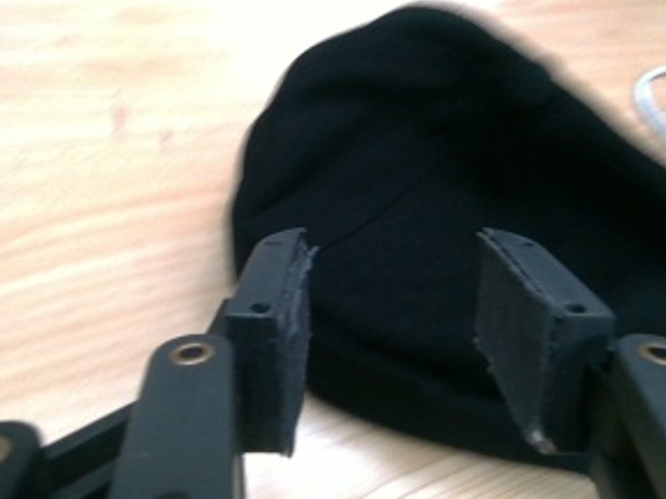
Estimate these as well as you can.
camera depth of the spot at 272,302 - 2.9 inches
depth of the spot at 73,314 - 7.1 inches
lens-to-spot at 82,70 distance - 10.3 inches
